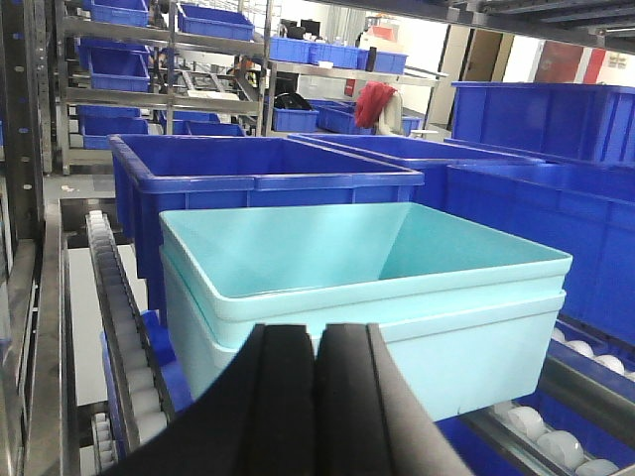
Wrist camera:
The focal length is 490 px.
Which is nearest the camera out of the surface at (496, 388) and the surface at (523, 104)?
Answer: surface at (496, 388)
What is the distance between the surface at (466, 408) and the surface at (287, 399), measured point to point in inches? No need to be exact. Just the number.
Answer: 15
Determine whether the surface at (466, 408) is located at a distance greater than 30 inches from the camera.
Answer: No
The surface at (346, 178) to the surface at (523, 104), how far in inches? No need to be exact. Just the number.
Answer: 31
Say whether the surface at (488, 403) sits closer to the lens than the surface at (287, 399) does.
Answer: No
Please compare the surface at (494, 389) and the surface at (346, 178) and say which is nearer to the camera.
Answer: surface at (494, 389)
